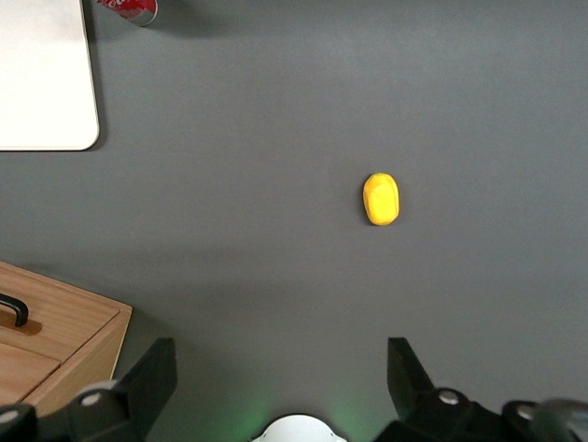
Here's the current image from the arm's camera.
closest to lens, pixel <133, 348> or pixel <150, 107> = pixel <150, 107>
closest to lens, pixel <80, 233> or pixel <148, 367> = pixel <148, 367>
pixel <571, 287> camera distance (mm) = 604
range to pixel <581, 233> (mm) = 580
pixel <581, 233> to pixel <485, 309> dist (mm) = 198
